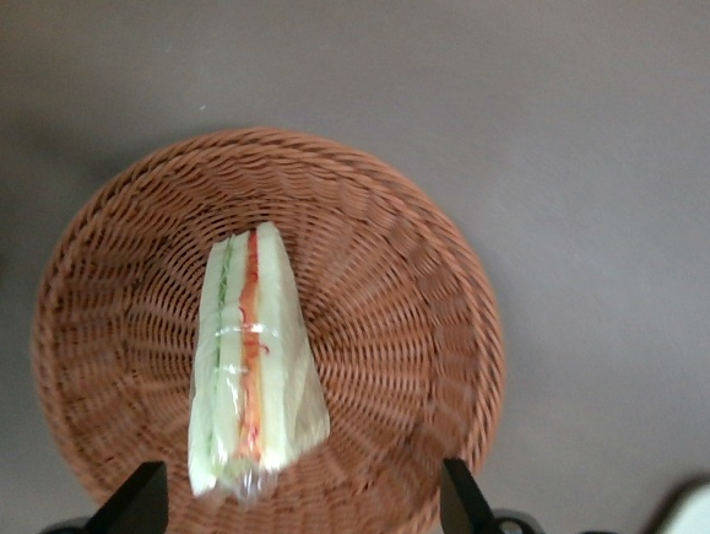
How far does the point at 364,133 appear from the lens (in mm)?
321

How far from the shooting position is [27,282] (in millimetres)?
353

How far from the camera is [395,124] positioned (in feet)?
1.05

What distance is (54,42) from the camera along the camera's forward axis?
0.33m

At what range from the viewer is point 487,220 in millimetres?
325

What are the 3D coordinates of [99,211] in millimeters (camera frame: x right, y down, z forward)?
(-150, -32, 284)

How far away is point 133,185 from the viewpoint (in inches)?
10.99

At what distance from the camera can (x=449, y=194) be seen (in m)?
0.32

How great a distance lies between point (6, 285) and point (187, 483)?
0.640 ft

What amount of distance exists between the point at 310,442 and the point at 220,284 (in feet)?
0.35

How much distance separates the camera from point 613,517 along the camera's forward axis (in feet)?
1.15

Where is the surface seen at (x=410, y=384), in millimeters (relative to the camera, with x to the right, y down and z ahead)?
(39, 82, 329)

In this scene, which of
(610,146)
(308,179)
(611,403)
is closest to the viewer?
(308,179)

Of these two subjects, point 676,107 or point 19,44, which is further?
point 19,44

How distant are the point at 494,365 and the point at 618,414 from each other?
0.440 feet

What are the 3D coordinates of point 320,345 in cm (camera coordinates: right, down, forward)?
(-2.3, 5.4, 32.9)

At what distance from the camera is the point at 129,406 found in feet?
1.13

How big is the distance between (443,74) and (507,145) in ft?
0.21

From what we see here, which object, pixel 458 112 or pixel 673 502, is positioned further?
pixel 673 502

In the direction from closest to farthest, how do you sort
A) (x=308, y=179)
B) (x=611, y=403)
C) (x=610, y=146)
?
(x=308, y=179), (x=610, y=146), (x=611, y=403)

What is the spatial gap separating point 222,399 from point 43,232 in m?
0.21

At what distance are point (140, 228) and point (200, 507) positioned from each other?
198 mm
